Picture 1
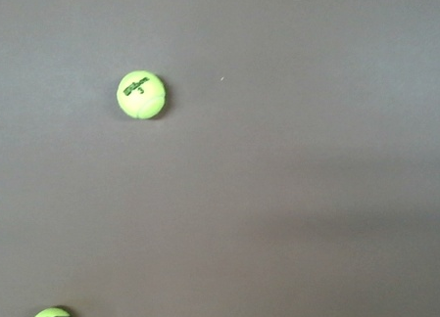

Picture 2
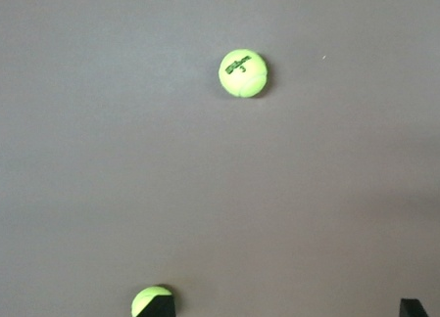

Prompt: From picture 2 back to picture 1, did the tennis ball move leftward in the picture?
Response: yes

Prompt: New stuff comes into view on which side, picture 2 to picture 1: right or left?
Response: right

